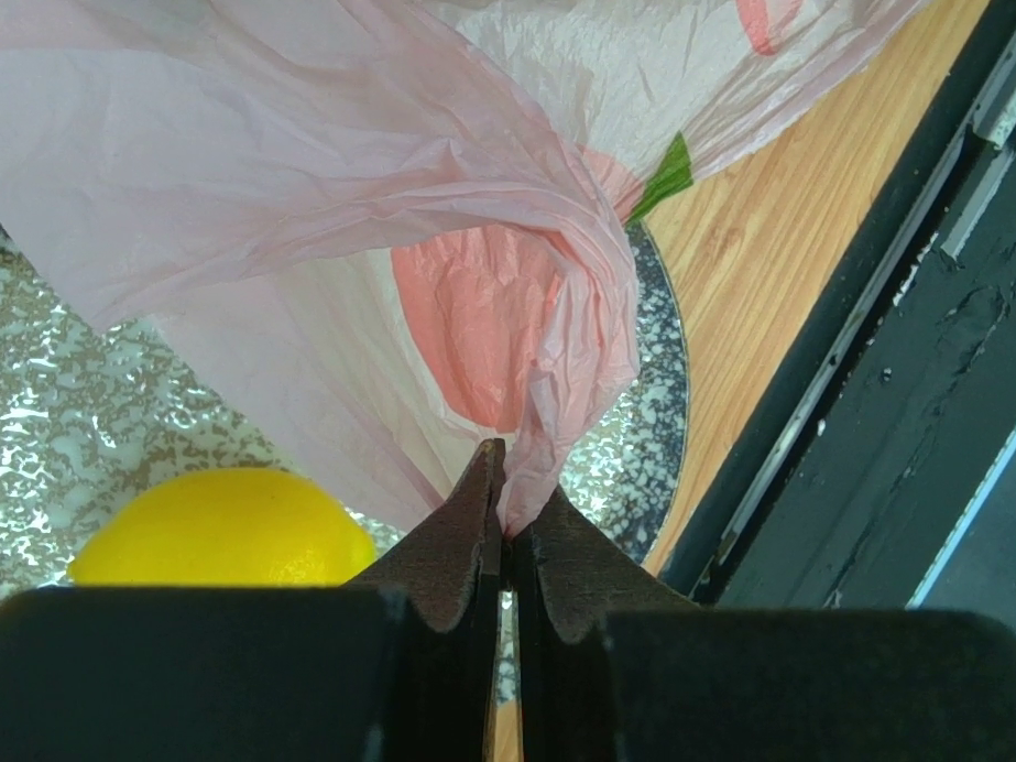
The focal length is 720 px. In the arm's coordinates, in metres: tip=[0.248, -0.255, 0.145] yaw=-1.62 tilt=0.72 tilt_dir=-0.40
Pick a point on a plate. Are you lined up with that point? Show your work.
Plate: at (15, 432)
Going straight down, the gripper lands at: (410, 350)
Gap right in the picture ≈ -0.132 m
Gap up in the picture ≈ -0.020 m
Picture right, in the arm's axes = (cos(yaw), sin(yaw)) = (cos(-1.62), sin(-1.62)) = (-0.049, -0.999)
Picture up, in the arm's axes = (-sin(yaw), cos(yaw)) = (0.999, -0.049)
Move = gap right · picture right + gap up · picture up = -0.132 · (-0.049, -0.999) + (-0.020) · (0.999, -0.049) = (-0.014, 0.133) m
New position = tip + move = (0.248, -0.255) + (-0.014, 0.133) = (0.234, -0.122) m
Distance to move = √((-0.014)² + 0.133²) = 0.134 m
Lined up (within 0.02 m)? 0.134 ≥ 0.02, so no
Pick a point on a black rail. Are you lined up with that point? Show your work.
Black rail: at (942, 366)
Going straight down, the gripper lands at: (410, 350)
Gap right in the picture ≈ 0.272 m
Gap up in the picture ≈ -0.019 m
Picture right, in the arm's axes = (cos(yaw), sin(yaw)) = (cos(-1.62), sin(-1.62)) = (-0.049, -0.999)
Picture up, in the arm's axes = (-sin(yaw), cos(yaw)) = (0.999, -0.049)
Move = gap right · picture right + gap up · picture up = 0.272 · (-0.049, -0.999) + (-0.019) · (0.999, -0.049) = (-0.032, -0.271) m
New position = tip + move = (0.248, -0.255) + (-0.032, -0.271) = (0.216, -0.526) m
Distance to move = √((-0.032)² + (-0.271)²) = 0.273 m
Lined up (within 0.02 m)? 0.273 ≥ 0.02, so no
